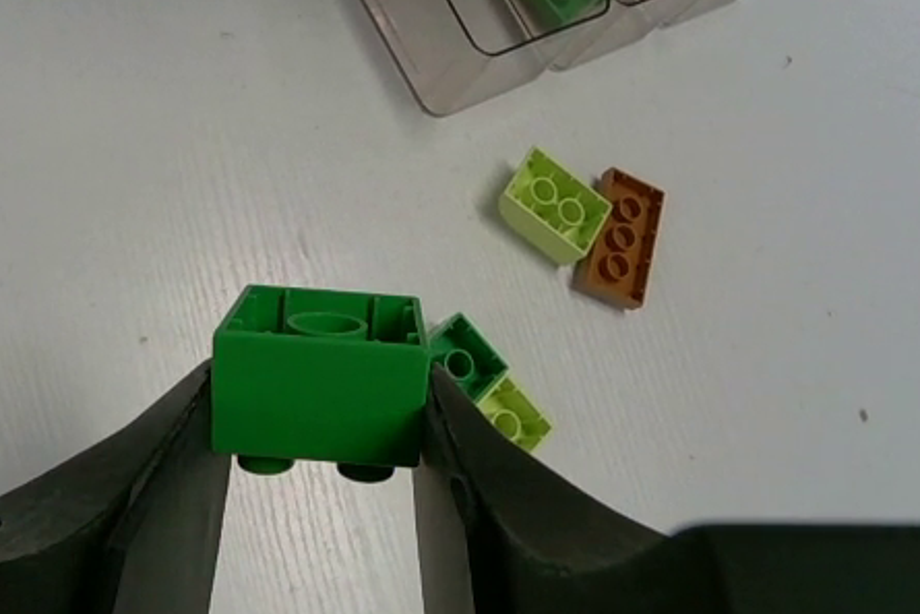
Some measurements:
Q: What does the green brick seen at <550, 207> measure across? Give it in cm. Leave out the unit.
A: 4.7
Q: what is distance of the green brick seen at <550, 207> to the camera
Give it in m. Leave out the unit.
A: 0.376
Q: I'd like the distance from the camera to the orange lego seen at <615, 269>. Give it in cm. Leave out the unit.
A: 38.9
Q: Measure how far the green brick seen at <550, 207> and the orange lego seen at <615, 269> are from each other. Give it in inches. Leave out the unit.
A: 1.8
